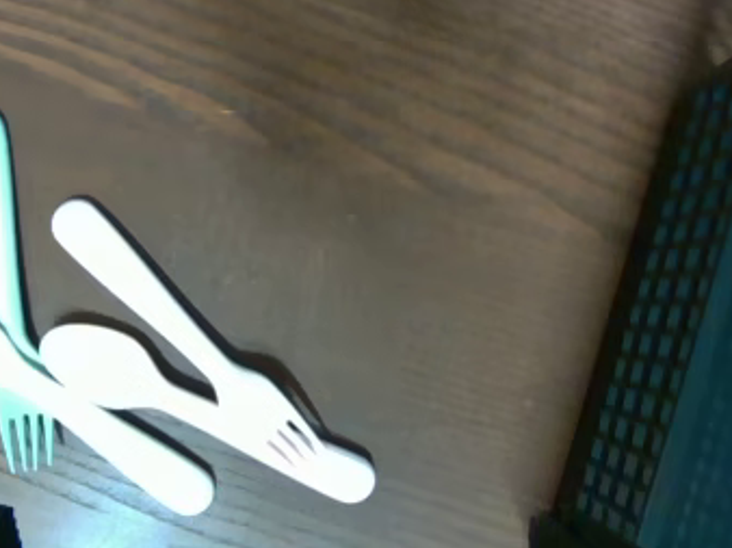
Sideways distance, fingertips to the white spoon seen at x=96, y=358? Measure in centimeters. 7.5 left
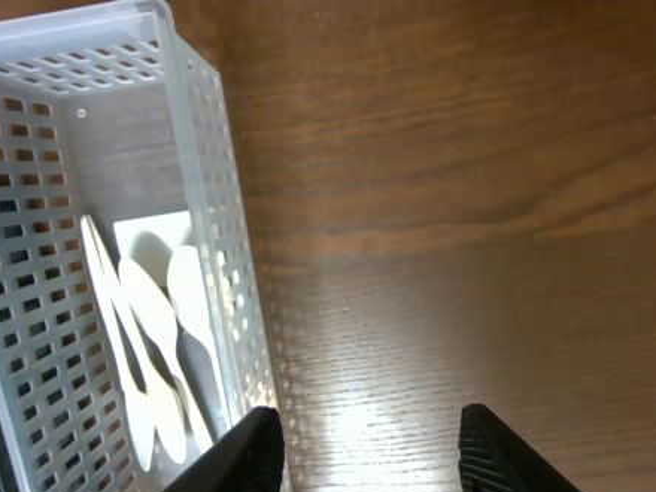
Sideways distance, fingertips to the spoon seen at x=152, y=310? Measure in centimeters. 13.3 left
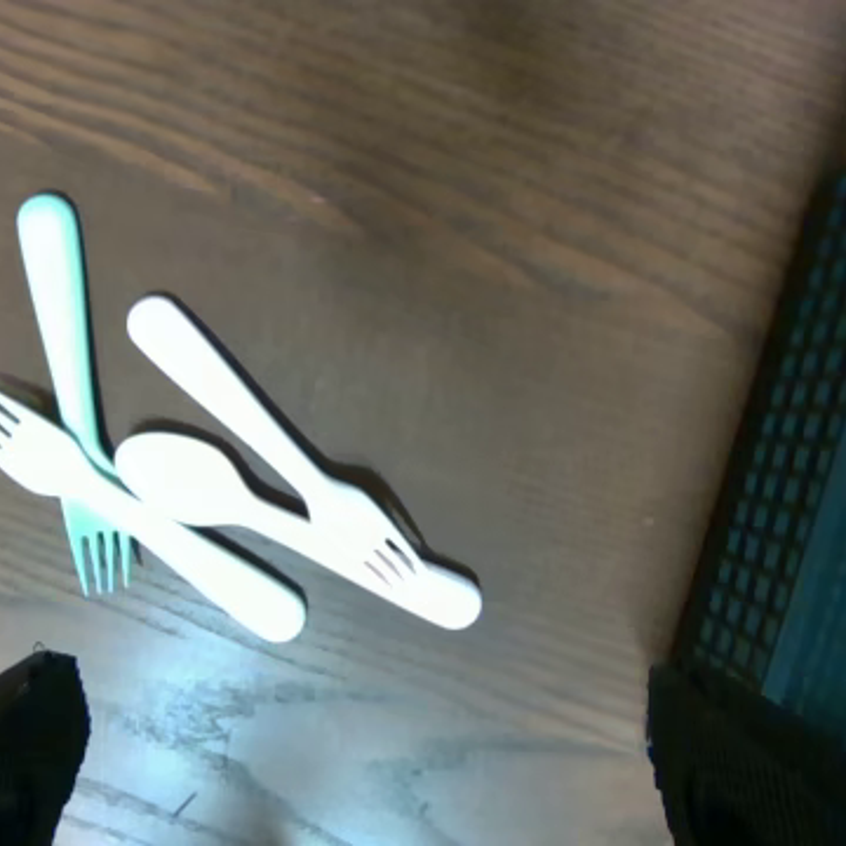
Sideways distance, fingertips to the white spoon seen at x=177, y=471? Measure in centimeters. 7.2 left
